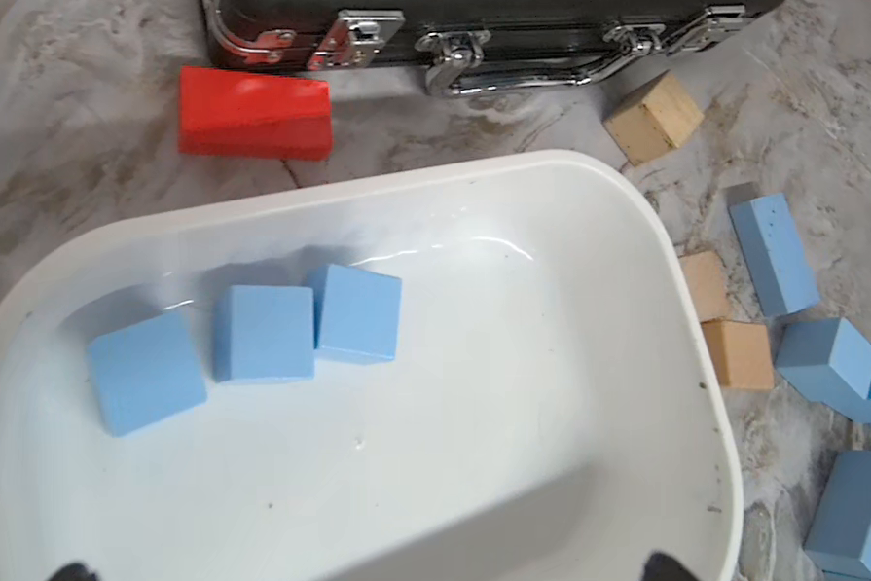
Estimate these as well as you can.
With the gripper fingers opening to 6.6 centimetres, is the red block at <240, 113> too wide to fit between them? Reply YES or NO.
NO

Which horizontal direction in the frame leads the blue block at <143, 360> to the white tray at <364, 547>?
right

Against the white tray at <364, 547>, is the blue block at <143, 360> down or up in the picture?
up

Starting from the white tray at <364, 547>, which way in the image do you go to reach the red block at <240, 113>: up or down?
up

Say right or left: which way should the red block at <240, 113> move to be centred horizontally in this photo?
right

